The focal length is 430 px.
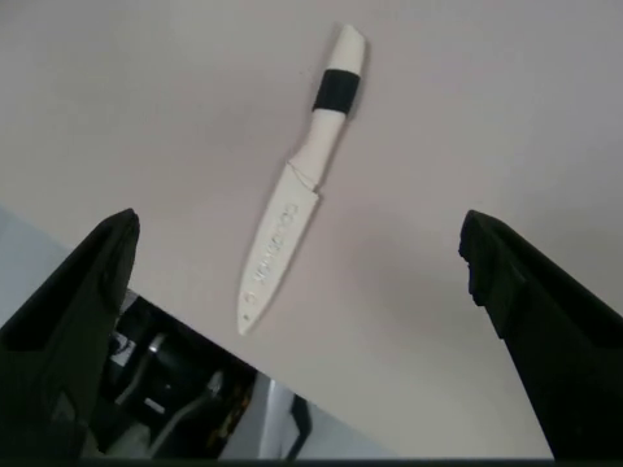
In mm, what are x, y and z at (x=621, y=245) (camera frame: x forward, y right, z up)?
(242, 165, -7)

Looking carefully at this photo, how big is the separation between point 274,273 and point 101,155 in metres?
0.135

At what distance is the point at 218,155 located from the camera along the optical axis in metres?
0.255

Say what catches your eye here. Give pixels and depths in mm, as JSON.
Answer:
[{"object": "white knife", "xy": [278, 245], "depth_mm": 252}]

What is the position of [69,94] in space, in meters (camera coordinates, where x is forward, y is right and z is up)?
(0.261, -0.157, 0.091)

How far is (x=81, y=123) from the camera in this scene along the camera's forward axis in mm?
261

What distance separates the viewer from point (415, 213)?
249 mm

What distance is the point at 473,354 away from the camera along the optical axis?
0.826ft

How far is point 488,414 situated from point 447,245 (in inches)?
3.95

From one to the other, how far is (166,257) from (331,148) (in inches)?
4.80

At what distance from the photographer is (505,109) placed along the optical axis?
0.793 ft

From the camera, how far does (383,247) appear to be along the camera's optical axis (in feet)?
0.825

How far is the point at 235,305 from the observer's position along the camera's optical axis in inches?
10.21

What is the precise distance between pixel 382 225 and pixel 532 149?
9.0cm

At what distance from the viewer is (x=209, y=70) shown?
0.828 feet
